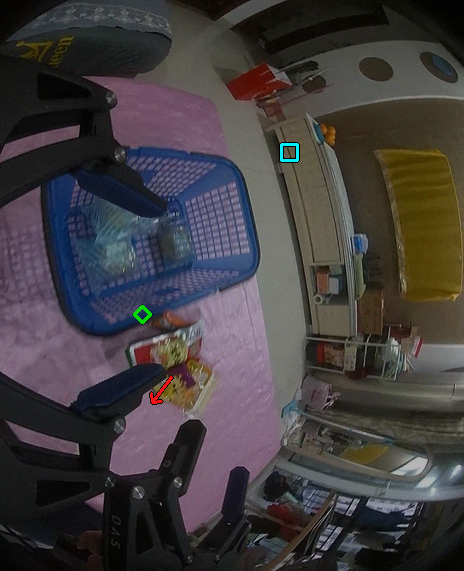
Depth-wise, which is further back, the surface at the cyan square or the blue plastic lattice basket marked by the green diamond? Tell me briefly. The surface at the cyan square is the more distant one.
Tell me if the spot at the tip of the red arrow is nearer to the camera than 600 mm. yes
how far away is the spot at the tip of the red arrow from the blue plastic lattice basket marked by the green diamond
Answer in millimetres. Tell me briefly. They're about 221 mm apart.
